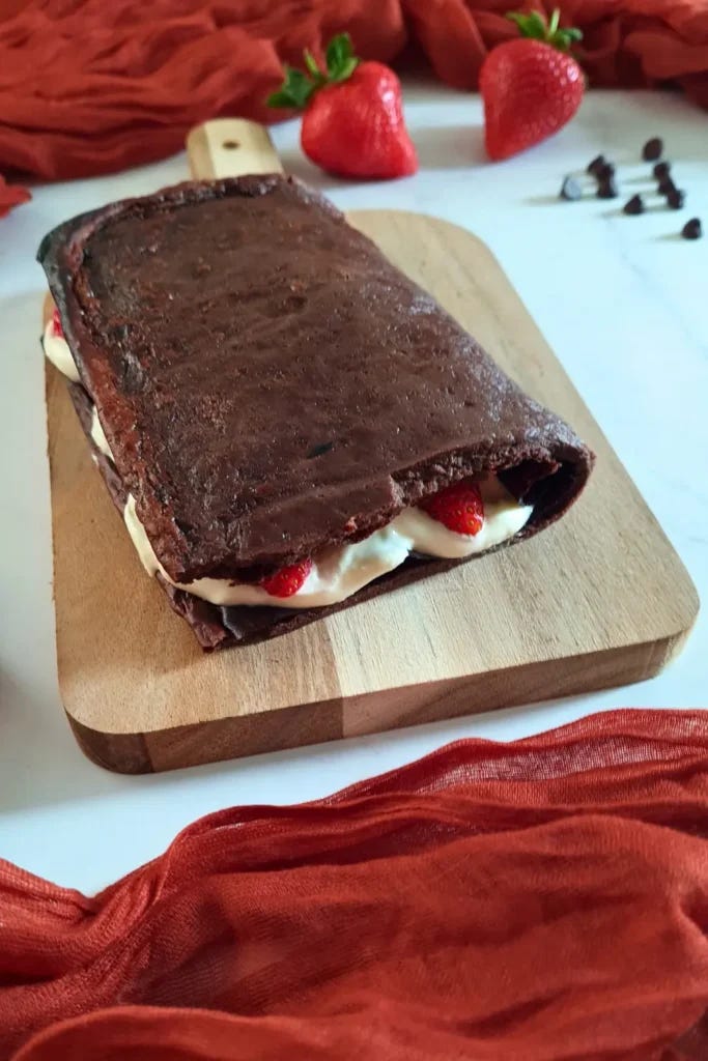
pixel (504, 337) depth from viewpoint (centimetres) = 47
the whole strawberry near (530, 85) distance from viewpoint (centimetres) = 56
pixel (367, 459) distance from the whole strawberry near (530, 85) (centimetres) = 26
